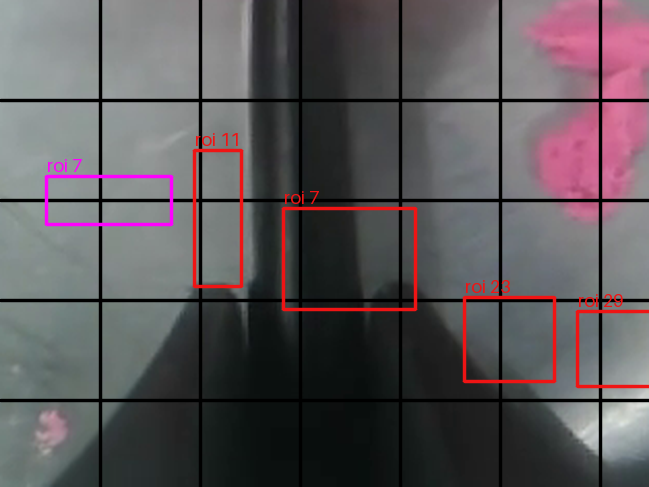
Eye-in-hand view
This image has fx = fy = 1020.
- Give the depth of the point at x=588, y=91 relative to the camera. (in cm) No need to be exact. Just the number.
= 13
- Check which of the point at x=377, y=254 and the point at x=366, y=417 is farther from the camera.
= point at x=377, y=254
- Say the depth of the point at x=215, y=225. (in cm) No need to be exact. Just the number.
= 13
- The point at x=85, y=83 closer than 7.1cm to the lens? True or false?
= False.
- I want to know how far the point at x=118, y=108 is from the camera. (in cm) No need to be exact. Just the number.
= 13
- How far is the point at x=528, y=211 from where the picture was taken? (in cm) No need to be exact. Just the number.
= 13
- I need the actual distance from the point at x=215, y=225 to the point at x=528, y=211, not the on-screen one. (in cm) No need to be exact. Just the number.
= 4
